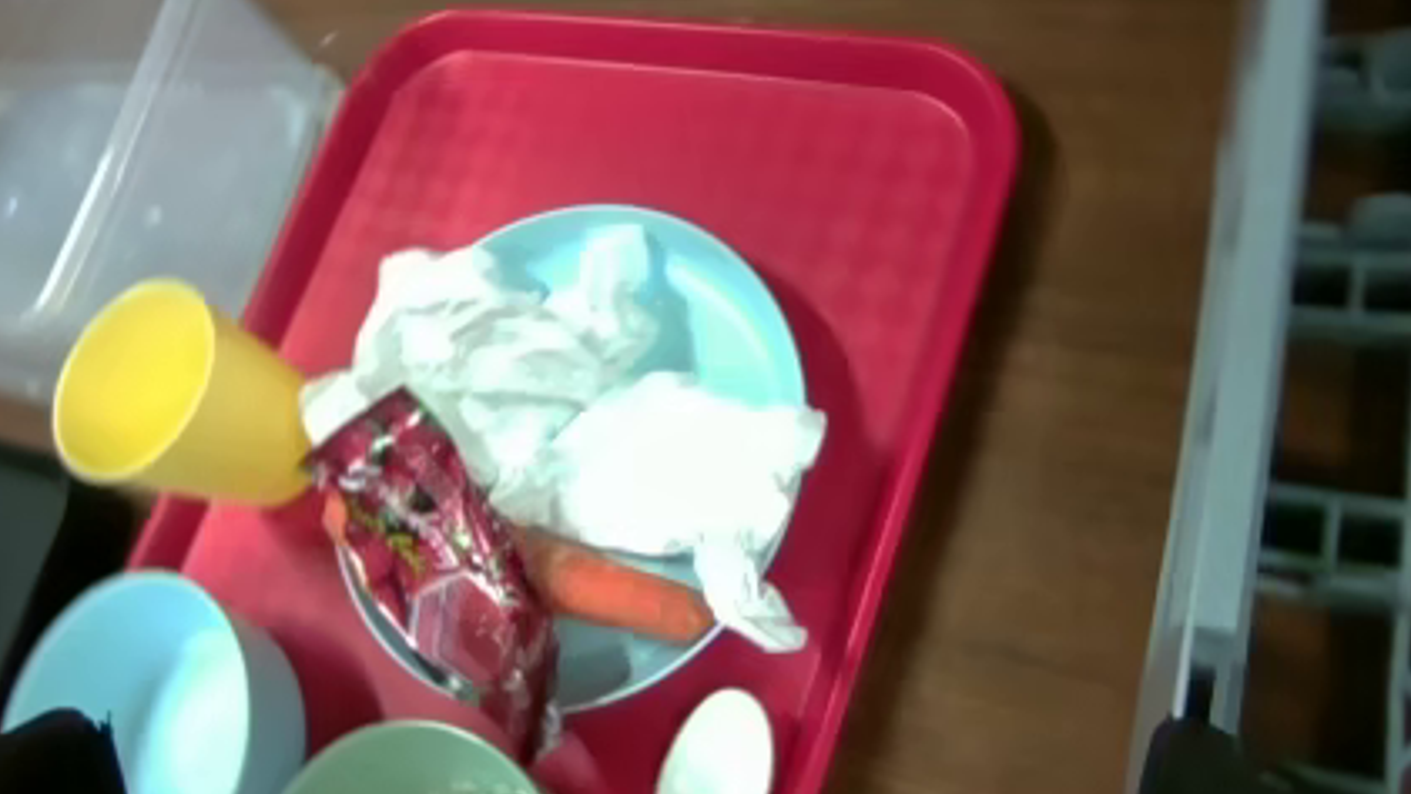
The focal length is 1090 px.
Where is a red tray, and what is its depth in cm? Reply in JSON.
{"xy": [822, 142], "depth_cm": 40.3}
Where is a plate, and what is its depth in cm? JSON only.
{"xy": [725, 340], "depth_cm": 38.3}
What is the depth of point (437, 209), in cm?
47.1
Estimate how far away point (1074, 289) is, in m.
0.349
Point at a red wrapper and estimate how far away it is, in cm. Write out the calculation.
Position in the image: (427, 541)
Edge pixels: (346, 426), (545, 725)
Size in the image = √((545 − 346)² + (725 − 426)²) = 359 px
Actual size ≈ 11.6 cm
Depth = focal length × actual size / size in the image = 1090 × 11.6 / 359 = 35.2 cm
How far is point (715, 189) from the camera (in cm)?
41.6
